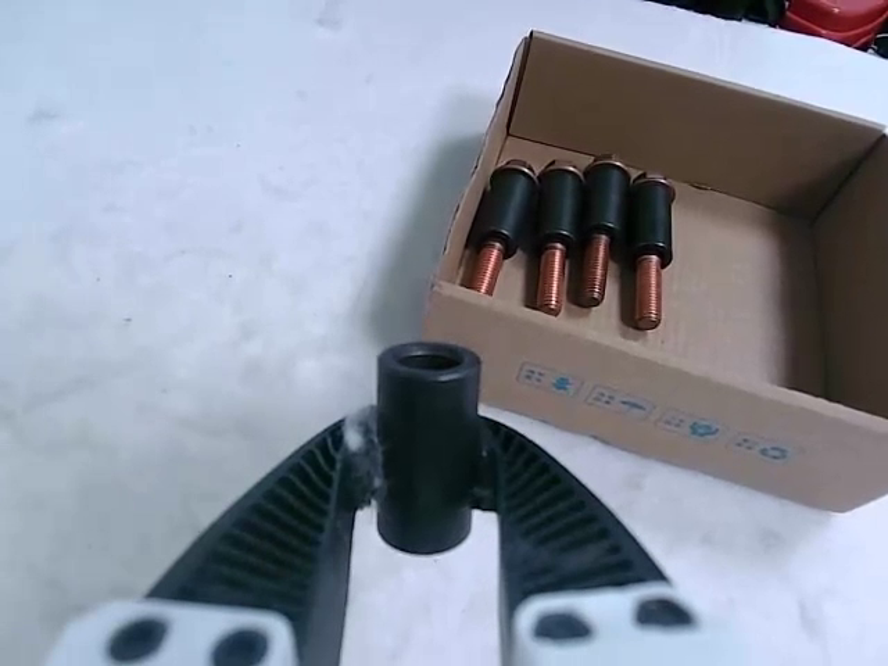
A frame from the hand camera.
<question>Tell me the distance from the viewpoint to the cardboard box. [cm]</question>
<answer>I'd estimate 17.4 centimeters.</answer>
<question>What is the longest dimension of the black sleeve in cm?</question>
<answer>I'd put the black sleeve at 4.2 centimeters.</answer>
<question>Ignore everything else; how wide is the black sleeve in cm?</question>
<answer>It's about 2.0 centimeters across.</answer>
